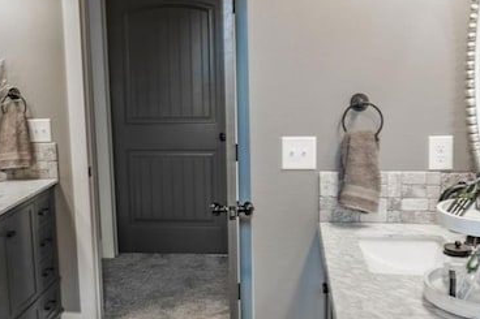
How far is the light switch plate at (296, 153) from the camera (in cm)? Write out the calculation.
Edges: (281, 153), (316, 153)
Actual span ≈ 13.5 cm
Span in pixels = 316 − 281 = 35 px
Focal length ≈ 580 px
Depth = focal length × actual span ÷ span in pixels = 580 × 13.5 ÷ 35 = 223.7 cm
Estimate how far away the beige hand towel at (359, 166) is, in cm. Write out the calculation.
Edges: (363, 130), (358, 212)
Actual span ≈ 29.6 cm
Span in pixels = √((363 − 358)² + (212 − 130)²) = 82 px
Depth = focal length × actual span ÷ span in pixels = 580 × 29.6 ÷ 82 = 209.4 cm
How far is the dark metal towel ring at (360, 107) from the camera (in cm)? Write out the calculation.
Edges: (356, 93), (344, 133)
Actual span ≈ 15.3 cm
Span in pixels = √((356 − 344)² + (133 − 93)²) = 42 px
Depth = focal length × actual span ÷ span in pixels = 580 × 15.3 ÷ 42 = 211.3 cm
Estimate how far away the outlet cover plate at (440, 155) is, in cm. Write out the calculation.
Edges: (440, 135), (440, 170)
Actual span ≈ 12.8 cm
Span in pixels = 170 − 135 = 35 px
Depth = focal length × actual span ÷ span in pixels = 580 × 12.8 ÷ 35 = 212.1 cm
